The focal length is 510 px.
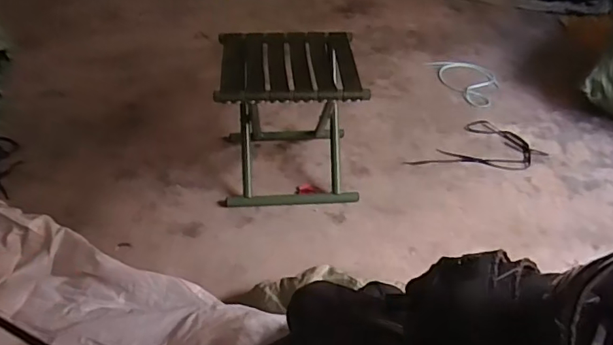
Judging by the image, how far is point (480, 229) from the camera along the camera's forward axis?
1151 mm

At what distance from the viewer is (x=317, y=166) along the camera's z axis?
1.310 meters

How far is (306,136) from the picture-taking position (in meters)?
1.391

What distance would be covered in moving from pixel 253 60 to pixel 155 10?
1158mm

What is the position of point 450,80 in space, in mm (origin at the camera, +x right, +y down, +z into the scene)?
(463, -297, 1644)

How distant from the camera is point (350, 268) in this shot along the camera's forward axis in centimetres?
104.2

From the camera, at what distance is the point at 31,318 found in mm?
972

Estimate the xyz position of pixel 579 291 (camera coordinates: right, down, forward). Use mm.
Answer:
(191, 83, 358)

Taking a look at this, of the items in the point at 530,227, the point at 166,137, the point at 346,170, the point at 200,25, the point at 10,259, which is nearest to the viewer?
the point at 10,259

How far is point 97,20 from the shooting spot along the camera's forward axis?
6.502 feet

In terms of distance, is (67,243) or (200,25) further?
(200,25)

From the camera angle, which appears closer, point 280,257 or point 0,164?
point 280,257

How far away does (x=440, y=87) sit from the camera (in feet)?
5.271

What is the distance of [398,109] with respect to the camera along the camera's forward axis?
4.987ft

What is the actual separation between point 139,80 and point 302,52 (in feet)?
2.467

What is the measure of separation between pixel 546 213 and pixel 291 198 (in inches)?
23.63

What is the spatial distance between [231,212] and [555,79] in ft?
3.911

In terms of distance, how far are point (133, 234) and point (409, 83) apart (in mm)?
963

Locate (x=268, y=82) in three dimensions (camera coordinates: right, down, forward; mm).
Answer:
(-76, -182, 1037)

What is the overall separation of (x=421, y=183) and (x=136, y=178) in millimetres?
703

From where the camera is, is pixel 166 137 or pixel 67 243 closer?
pixel 67 243

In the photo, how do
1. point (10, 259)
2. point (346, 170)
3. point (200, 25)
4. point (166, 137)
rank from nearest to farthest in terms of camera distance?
point (10, 259)
point (346, 170)
point (166, 137)
point (200, 25)

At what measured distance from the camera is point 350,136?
1413 millimetres
